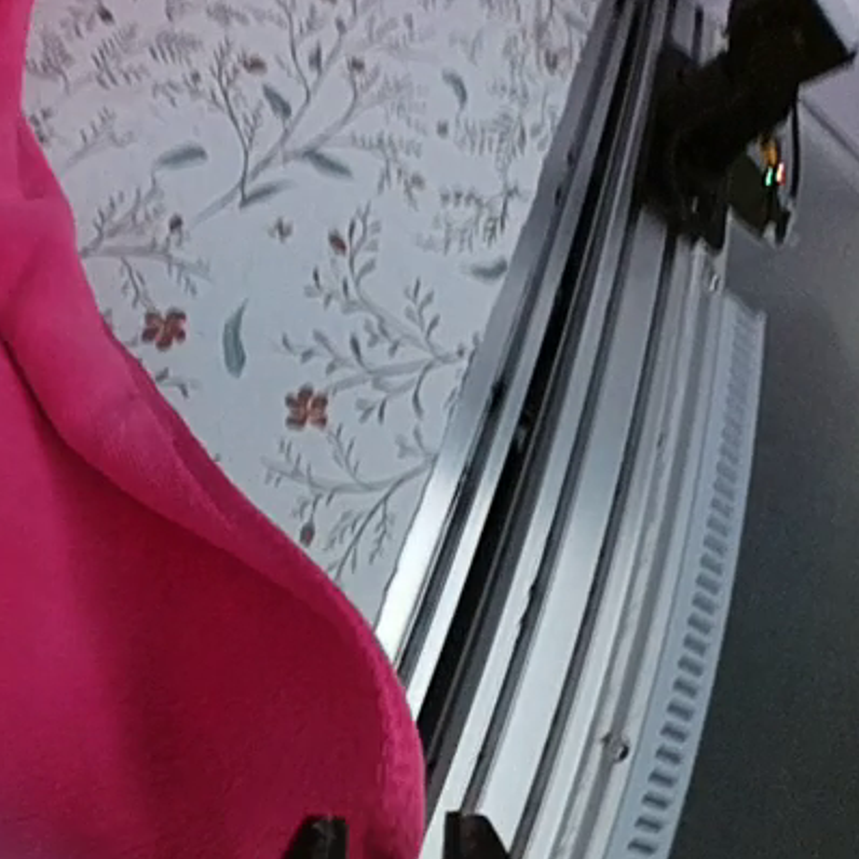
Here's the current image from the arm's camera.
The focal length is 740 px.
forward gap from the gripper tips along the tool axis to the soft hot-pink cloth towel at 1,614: 94 millimetres
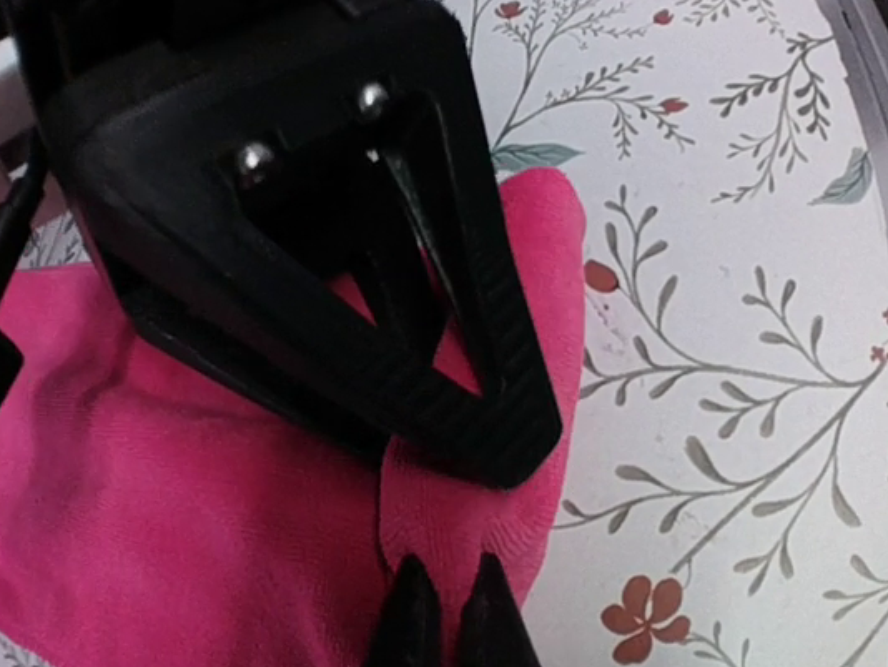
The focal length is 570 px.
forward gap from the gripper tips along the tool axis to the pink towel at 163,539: 17 millimetres
